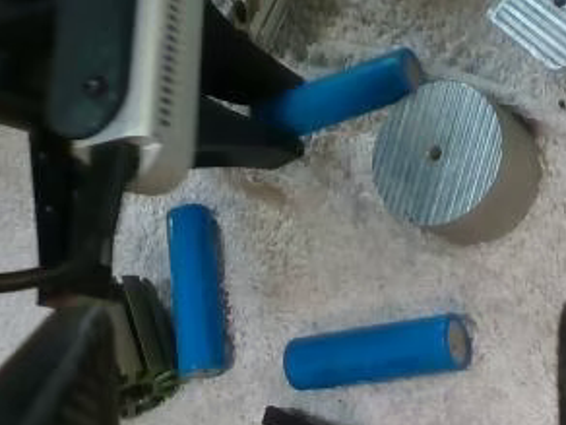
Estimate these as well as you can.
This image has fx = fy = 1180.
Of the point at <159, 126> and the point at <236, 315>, the point at <159, 126> is higher.
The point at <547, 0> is 1 inch above the table.
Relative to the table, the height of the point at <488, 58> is 0 inches.
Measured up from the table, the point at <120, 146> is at 6 inches.
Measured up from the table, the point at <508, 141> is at 1 inch.
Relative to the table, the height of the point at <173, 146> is 6 inches.
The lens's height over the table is 14 inches.
